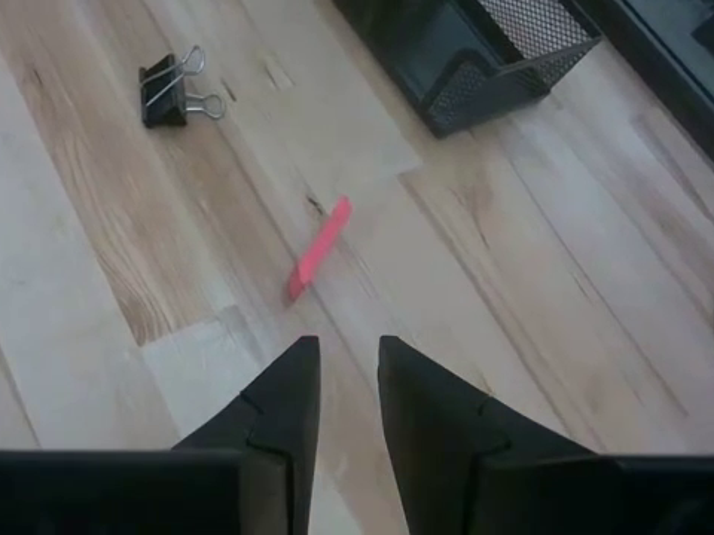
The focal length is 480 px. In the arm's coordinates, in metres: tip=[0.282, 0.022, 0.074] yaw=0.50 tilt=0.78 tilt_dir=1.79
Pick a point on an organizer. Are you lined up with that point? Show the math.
Organizer: at (475, 57)
Going straight down, the gripper lands at: (268, 401)
Offset right in the picture ≈ 0.091 m
Offset up in the picture ≈ 0.165 m
Picture right, in the arm's axes = (cos(yaw), sin(yaw)) = (cos(0.50), sin(0.50)) = (0.878, 0.479)
Picture up, in the arm's axes = (-sin(yaw), cos(yaw)) = (-0.479, 0.878)
Move = offset right * picture right + offset up * picture up = 0.091 * (0.878, 0.479) + 0.165 * (-0.479, 0.878) = (0.001, 0.188) m
New position = tip + move = (0.282, 0.022) + (0.001, 0.188) = (0.283, 0.210) m
Length of the move = sqrt(0.001^2 + 0.188^2) = 0.188 m
Lined up (within 0.02 m)? 0.188 >= 0.02, so no
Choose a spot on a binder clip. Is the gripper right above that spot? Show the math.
Binder clip: at (168, 103)
Going straight down, the gripper lands at: (268, 401)
Offset right in the picture ≈ -0.053 m
Offset up in the picture ≈ 0.135 m
Picture right, in the arm's axes = (cos(yaw), sin(yaw)) = (cos(0.50), sin(0.50)) = (0.878, 0.479)
Picture up, in the arm's axes = (-sin(yaw), cos(yaw)) = (-0.479, 0.878)
Move = offset right * picture right + offset up * picture up = -0.053 * (0.878, 0.479) + 0.135 * (-0.479, 0.878) = (-0.111, 0.093) m
New position = tip + move = (0.282, 0.022) + (-0.111, 0.093) = (0.171, 0.115) m
Length of the move = sqrt((-0.111)^2 + 0.093^2) = 0.145 m
Lined up (within 0.02 m)? 0.145 >= 0.02, so no
